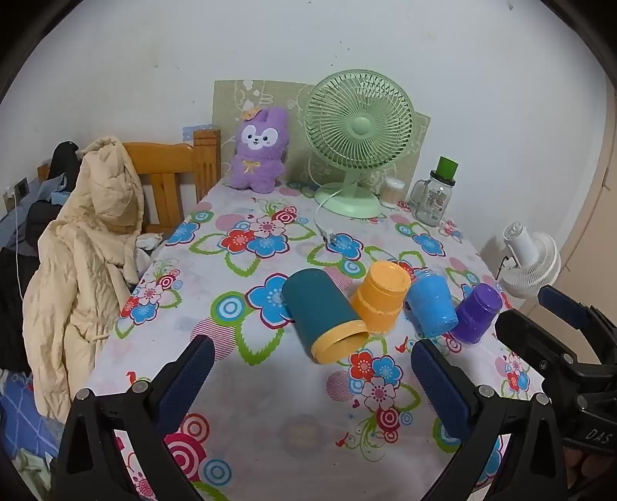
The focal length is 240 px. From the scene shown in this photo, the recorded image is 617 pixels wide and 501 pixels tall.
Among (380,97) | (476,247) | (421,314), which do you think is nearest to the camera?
(421,314)

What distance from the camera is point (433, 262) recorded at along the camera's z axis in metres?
0.45

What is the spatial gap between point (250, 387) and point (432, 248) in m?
0.47

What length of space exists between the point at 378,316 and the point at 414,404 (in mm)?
118

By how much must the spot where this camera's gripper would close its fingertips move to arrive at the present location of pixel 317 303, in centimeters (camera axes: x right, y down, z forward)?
(0.8, 0.2, 12.5)

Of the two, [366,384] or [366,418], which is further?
[366,384]

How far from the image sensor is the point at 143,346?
22.4 centimetres

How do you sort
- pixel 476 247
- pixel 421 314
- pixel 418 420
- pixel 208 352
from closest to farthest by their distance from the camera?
1. pixel 208 352
2. pixel 418 420
3. pixel 421 314
4. pixel 476 247

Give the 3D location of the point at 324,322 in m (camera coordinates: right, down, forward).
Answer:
(0.013, 0.055, 0.237)

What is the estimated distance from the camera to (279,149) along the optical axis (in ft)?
1.72

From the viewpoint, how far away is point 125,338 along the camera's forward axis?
8.74 inches

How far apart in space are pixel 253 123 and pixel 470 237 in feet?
2.79

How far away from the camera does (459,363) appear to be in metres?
0.27

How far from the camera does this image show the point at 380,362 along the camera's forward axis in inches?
10.48

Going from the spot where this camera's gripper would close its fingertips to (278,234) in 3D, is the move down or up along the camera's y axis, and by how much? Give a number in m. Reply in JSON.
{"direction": "up", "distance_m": 0.099}

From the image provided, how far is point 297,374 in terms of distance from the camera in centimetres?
24.3

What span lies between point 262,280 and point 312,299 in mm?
110

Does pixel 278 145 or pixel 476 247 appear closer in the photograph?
pixel 278 145

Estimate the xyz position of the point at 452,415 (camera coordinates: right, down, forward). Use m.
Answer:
(0.053, 0.055, 0.065)

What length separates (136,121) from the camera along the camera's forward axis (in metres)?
0.47

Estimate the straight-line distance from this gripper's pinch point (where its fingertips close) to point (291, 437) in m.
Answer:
0.14

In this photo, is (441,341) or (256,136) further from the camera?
(256,136)

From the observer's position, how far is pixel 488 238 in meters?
0.77

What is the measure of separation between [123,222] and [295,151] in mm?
546

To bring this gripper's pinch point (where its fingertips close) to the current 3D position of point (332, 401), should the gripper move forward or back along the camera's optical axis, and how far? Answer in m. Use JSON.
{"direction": "forward", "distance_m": 0.092}

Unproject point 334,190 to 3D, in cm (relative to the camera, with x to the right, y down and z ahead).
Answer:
(6.0, -19.9, 57.5)

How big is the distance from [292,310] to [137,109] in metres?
0.76
